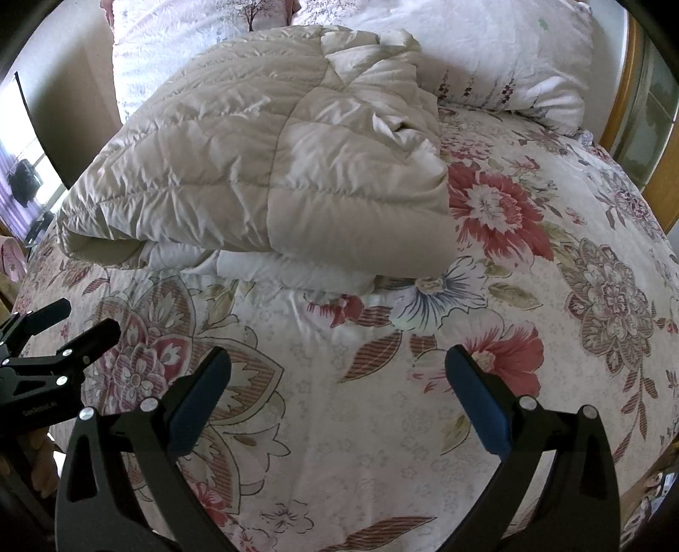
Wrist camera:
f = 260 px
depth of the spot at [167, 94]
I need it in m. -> 0.12
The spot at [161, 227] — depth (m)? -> 0.10
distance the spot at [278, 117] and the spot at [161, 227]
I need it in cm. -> 8
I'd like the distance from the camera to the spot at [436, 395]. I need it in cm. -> 11
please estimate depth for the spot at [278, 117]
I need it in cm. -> 11
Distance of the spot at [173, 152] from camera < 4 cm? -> No.
